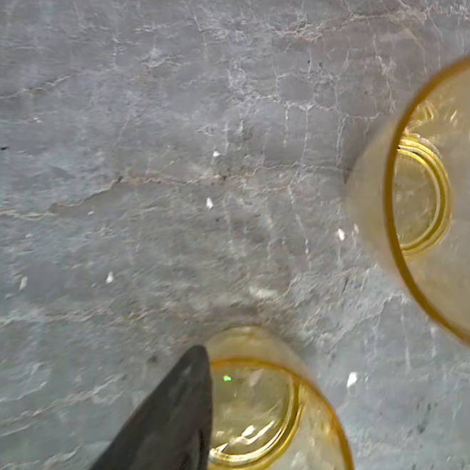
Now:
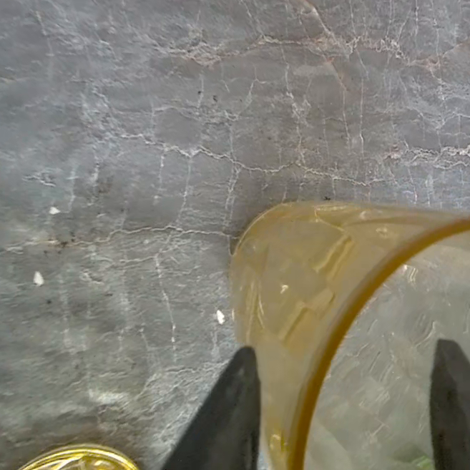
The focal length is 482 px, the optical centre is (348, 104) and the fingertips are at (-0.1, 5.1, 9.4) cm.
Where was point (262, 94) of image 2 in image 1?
[357, 59]
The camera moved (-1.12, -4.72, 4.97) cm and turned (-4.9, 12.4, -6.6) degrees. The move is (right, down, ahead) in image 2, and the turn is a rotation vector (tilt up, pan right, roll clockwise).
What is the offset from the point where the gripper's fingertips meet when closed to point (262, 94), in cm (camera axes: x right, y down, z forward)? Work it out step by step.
Match in image 1: (357, 59)
Lens distortion: small
Without the rotation = (357, 59) rotated by (4.9, -12.4, 6.6) degrees = (259, 11)
Disparity in y = 11 - 94 = -83 px
Pixels from centre = 11 - 104 = -93 px
Depth = (focal length · move down - pixels from centre · move ahead) / disparity = (482 · (-4.72) - (-93) · 4.97) / (-83) = (-2275.04 - (-462.21)) / (-83) = -1812.83 / (-83) = 21.8 cm
Right of the camera = (x - centre x) · depth / focal length = (262 - 348) · 21.8 / 482 = -3.9 cm
Down from the camera = (y - centre y) · depth / focal length = (94 - 104) · 21.8 / 482 = -0.5 cm
Offset = (right, down, depth) - fingertips = (-3.9, -0.5, 21.8) - (-0.1, 5.1, 9.4) = (-3.8, -5.6, 12.4) cm
Would the fingertips close on that exact spot? no
